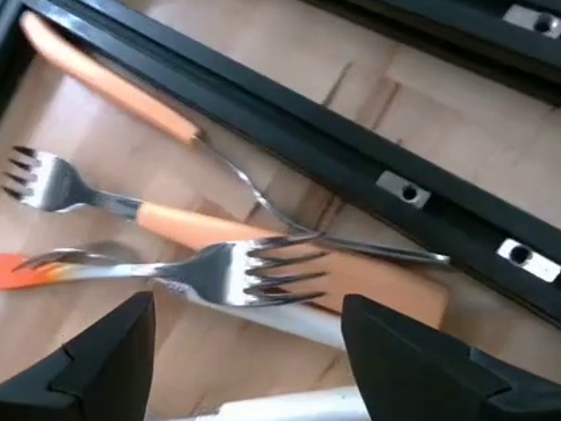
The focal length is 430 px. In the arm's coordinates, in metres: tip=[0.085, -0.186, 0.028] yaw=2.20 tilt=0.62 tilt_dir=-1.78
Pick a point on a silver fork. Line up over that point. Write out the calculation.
Silver fork: at (238, 276)
Spot straight below the gripper: (296, 301)
Offset right in the picture ≈ -0.019 m
Offset up in the picture ≈ 0.008 m
Picture right, in the arm's axes = (cos(yaw), sin(yaw)) = (cos(2.20), sin(2.20)) = (-0.589, 0.808)
Picture up, in the arm's axes = (-sin(yaw), cos(yaw)) = (-0.808, -0.589)
Move = offset right · picture right + offset up · picture up = -0.019 · (-0.589, 0.808) + 0.008 · (-0.808, -0.589) = (0.005, -0.020) m
Target = tip + move = (0.085, -0.186) + (0.005, -0.020) = (0.090, -0.206) m
Length of the move = √(0.005² + (-0.020)²) = 0.021 m
Lined up before moving (within 0.02 m)? 0.021 ≥ 0.02, so no
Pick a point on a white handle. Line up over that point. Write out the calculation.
White handle: at (291, 411)
Spot straight below the gripper: (296, 301)
Offset right in the picture ≈ -0.003 m
Offset up in the picture ≈ -0.036 m
Picture right, in the arm's axes = (cos(yaw), sin(yaw)) = (cos(2.20), sin(2.20)) = (-0.589, 0.808)
Picture up, in the arm's axes = (-sin(yaw), cos(yaw)) = (-0.808, -0.589)
Move = offset right · picture right + offset up · picture up = -0.003 · (-0.589, 0.808) + (-0.036) · (-0.808, -0.589) = (0.031, 0.019) m
Target = tip + move = (0.085, -0.186) + (0.031, 0.019) = (0.116, -0.167) m
Length of the move = √(0.031² + 0.019²) = 0.036 m
Lined up before moving (within 0.02 m)? 0.036 ≥ 0.02, so no
